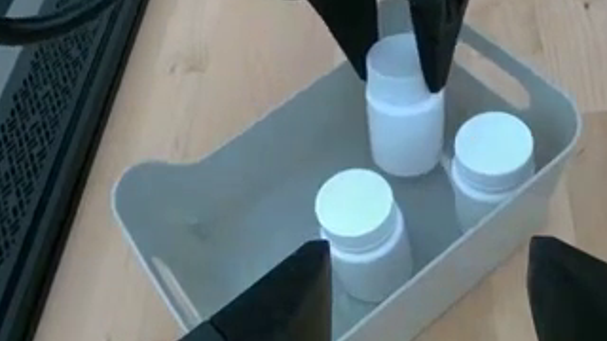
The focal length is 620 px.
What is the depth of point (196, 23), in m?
0.472
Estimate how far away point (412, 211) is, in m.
0.345
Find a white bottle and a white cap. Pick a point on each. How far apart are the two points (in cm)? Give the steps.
White bottle: pixel (492, 144), depth: about 28.0 cm
White cap: pixel (353, 203), depth: about 27.4 cm
Difference in the image plane: about 6.8 cm
Depth difference = 28.0 - 27.4 = 0.6 cm
Straight-line distance = sqrt(difference in the image plane^2 + depth difference^2) = sqrt(6.8^2 + 0.6^2) = 6.8 cm
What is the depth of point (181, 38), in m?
0.464
